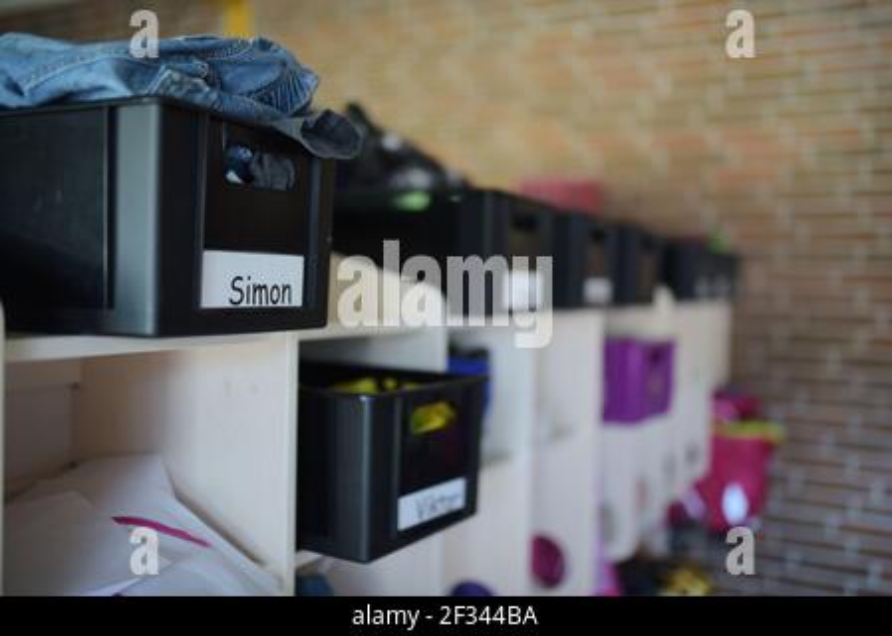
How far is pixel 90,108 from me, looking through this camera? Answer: Around 140.4 centimetres.
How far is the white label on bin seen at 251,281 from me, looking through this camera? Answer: Around 151.4 centimetres.
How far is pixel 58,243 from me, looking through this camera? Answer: Around 142.4 centimetres.
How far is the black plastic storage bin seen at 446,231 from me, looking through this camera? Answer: Around 210.2 centimetres.
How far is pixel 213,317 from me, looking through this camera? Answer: Around 146.7 centimetres.
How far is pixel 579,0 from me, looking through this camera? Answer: Around 243.0 centimetres.
